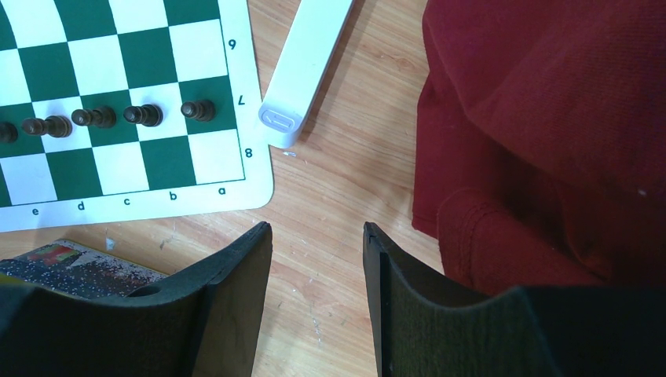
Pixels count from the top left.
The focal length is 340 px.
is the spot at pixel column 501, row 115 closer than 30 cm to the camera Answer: Yep.
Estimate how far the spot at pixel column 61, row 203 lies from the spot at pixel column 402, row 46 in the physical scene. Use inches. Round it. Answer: Around 11 in.
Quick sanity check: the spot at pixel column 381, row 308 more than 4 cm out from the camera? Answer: Yep.
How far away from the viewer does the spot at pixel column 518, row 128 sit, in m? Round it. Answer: Around 0.12 m.
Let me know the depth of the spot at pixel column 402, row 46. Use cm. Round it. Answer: Around 23 cm.
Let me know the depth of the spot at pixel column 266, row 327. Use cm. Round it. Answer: Around 27 cm.
